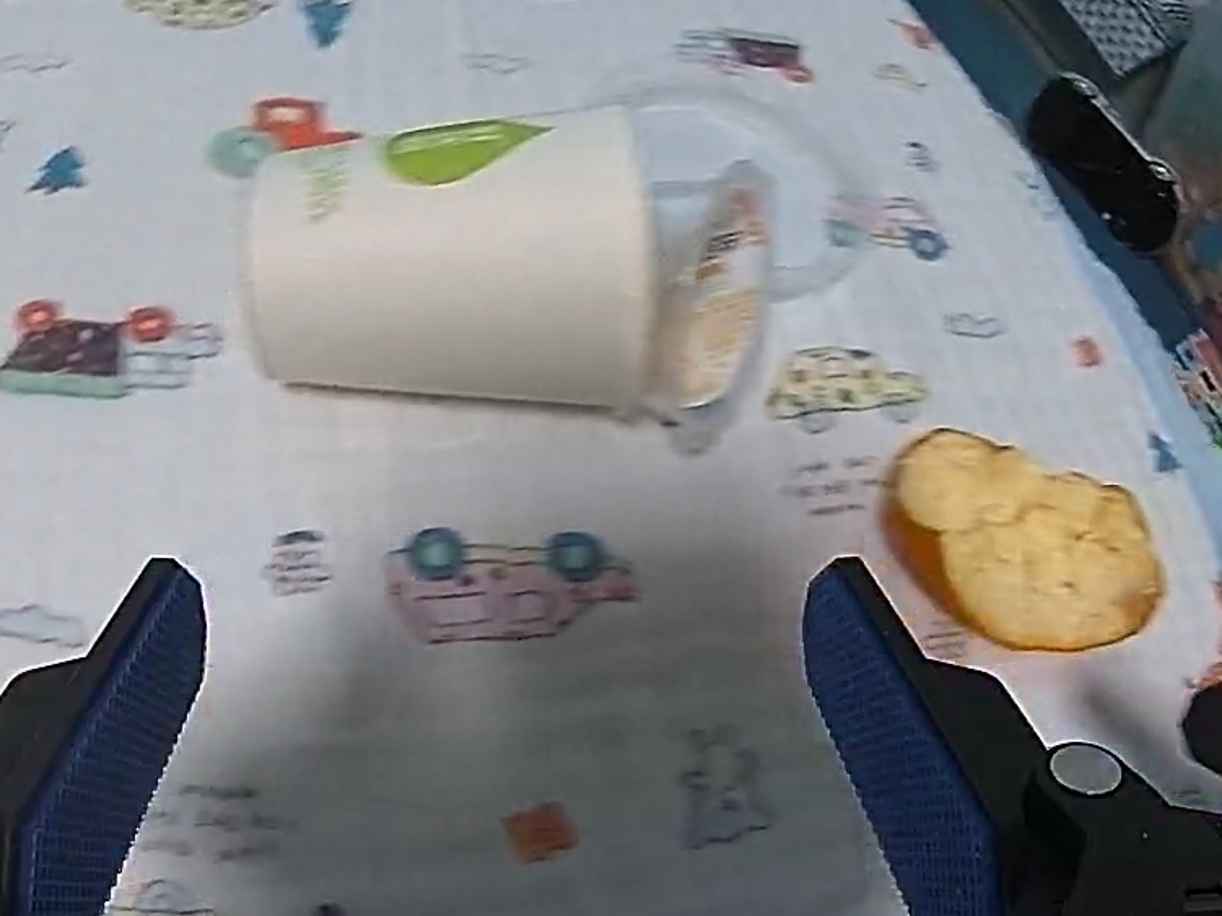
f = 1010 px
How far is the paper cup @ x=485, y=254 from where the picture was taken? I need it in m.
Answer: 0.197
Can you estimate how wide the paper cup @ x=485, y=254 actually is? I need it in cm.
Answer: 5.8
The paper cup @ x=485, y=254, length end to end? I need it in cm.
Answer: 8.4
